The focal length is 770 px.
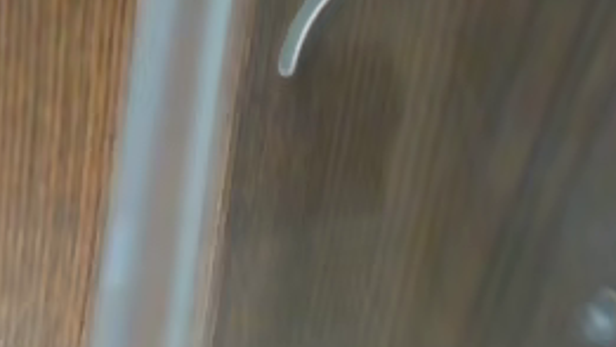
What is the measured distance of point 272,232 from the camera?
0.16 metres

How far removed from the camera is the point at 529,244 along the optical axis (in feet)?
0.56

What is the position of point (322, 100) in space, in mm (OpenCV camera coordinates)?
(2, -14, 156)

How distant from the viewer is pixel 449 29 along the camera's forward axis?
15.6cm

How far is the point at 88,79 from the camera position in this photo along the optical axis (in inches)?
5.80

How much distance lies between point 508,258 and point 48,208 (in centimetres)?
9.9

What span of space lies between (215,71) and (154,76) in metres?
0.01

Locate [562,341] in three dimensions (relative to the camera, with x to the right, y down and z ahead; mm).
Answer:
(57, 38, 178)

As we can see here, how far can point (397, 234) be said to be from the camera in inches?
6.50

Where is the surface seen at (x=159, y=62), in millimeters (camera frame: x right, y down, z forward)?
(-29, -21, 149)

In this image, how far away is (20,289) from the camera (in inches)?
6.11

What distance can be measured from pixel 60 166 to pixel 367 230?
0.212ft

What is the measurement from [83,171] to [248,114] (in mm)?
35

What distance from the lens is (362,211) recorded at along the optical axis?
0.534 ft

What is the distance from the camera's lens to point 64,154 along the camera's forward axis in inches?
5.91

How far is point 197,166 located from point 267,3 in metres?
0.04

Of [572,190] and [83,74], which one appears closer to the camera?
[83,74]

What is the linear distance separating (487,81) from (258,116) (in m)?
0.05

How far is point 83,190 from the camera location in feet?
0.50
